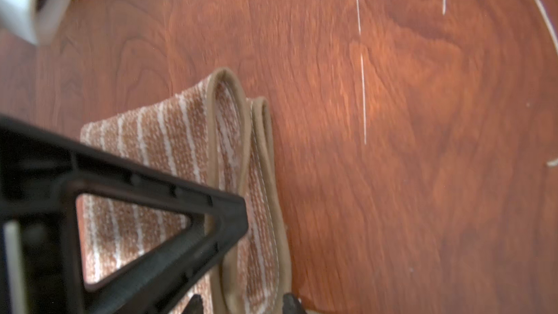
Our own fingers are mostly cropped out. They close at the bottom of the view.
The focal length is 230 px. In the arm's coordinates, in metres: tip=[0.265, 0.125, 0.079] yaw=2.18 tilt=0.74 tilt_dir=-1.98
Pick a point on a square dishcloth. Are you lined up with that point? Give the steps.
Square dishcloth: pixel (160, 137)
Going straight down, the gripper lands at: (289, 275)
Offset right in the image ≈ -0.076 m
Offset up in the image ≈ 0.086 m
Image right, in the arm's axes = (cos(yaw), sin(yaw)) = (cos(2.18), sin(2.18)) = (-0.572, 0.820)
Image up, in the arm's axes = (-sin(yaw), cos(yaw)) = (-0.820, -0.572)
Move = offset right · image right + offset up · image up = -0.076 · (-0.572, 0.820) + 0.086 · (-0.820, -0.572) = (-0.027, -0.112) m
Goal = tip + move = (0.265, 0.125) + (-0.027, -0.112) = (0.238, 0.013) m
Length of the move = √((-0.027)² + (-0.112)²) = 0.115 m
Lined up (within 0.02 m)? 0.115 ≥ 0.02, so no
